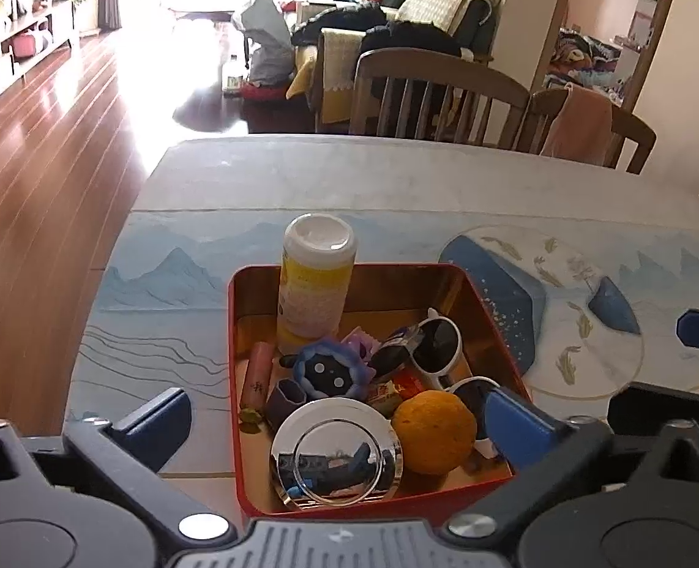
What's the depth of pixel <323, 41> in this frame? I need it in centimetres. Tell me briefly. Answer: The depth is 179.6 cm.
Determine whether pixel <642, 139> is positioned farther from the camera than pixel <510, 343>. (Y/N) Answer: Y
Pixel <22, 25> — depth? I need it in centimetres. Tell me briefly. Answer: About 229.1 cm from the camera.
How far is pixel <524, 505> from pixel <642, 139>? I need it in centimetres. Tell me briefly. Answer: Straight line: 140.8 cm.
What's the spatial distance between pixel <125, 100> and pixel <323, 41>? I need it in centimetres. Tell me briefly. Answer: 148.7 cm or so.
